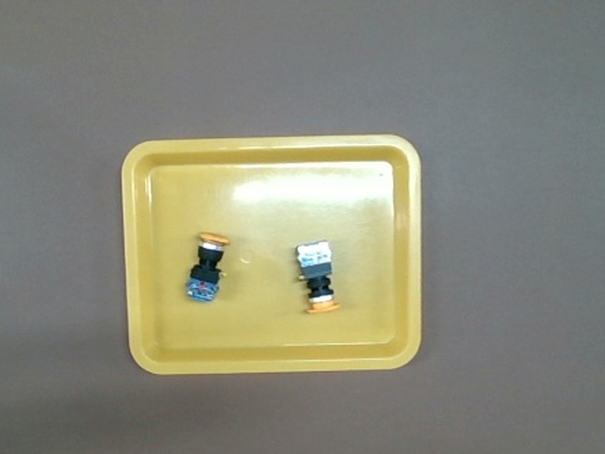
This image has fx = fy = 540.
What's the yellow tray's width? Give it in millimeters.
About 332 mm
